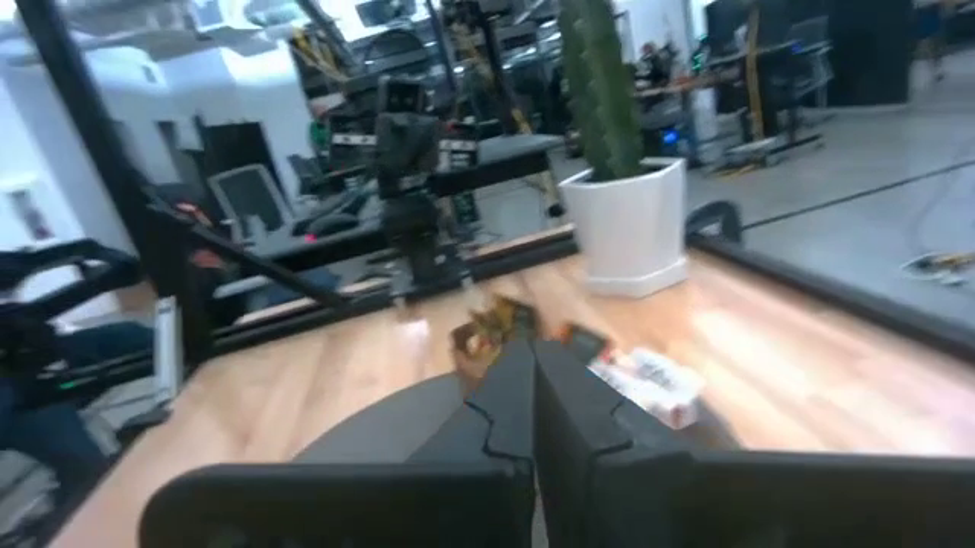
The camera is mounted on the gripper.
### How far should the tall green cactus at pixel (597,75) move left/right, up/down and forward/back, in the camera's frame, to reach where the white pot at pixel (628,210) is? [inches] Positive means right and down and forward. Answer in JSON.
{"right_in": 1, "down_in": 6, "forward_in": 0}

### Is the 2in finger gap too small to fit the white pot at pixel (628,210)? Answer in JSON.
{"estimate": true}

